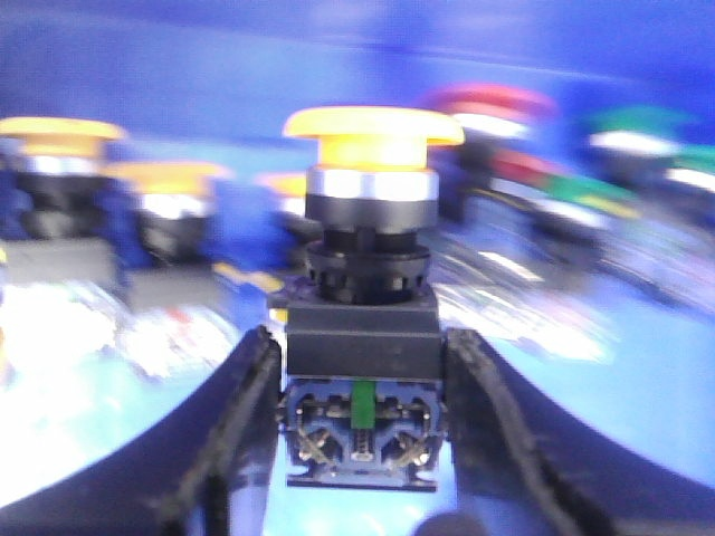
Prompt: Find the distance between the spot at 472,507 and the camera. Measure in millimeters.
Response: Estimated at 100 mm.

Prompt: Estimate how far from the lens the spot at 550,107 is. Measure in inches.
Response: 10.1 in or so.

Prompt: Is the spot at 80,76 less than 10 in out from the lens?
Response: yes

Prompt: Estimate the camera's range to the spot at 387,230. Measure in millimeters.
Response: Estimated at 116 mm.

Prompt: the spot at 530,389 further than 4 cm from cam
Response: yes

